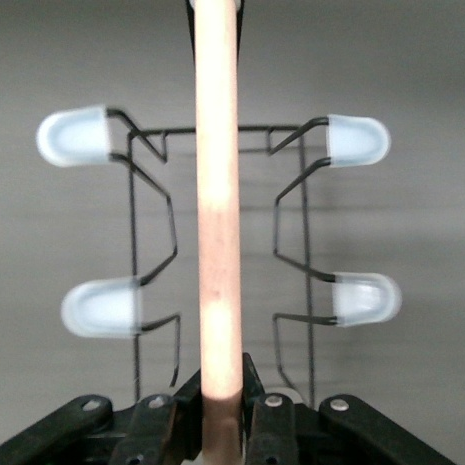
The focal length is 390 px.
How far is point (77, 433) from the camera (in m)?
0.10
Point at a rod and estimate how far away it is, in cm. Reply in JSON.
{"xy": [216, 50], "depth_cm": 13.0}
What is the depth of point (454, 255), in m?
0.38
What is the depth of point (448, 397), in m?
0.40
